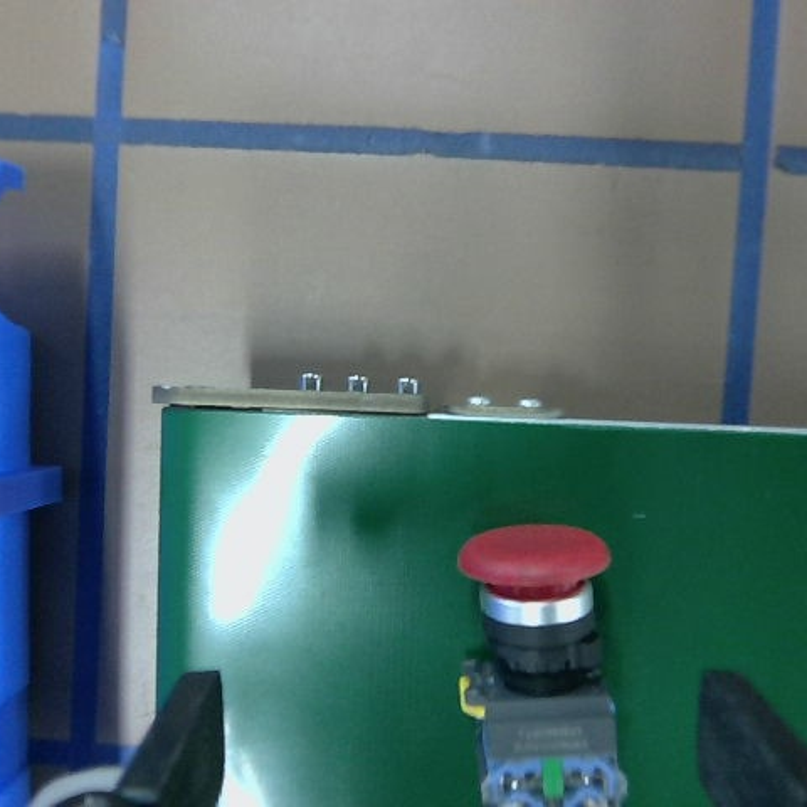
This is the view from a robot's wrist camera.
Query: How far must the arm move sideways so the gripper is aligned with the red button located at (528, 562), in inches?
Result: 0.8 inches right
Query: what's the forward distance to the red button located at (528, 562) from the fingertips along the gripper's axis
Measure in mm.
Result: 57 millimetres
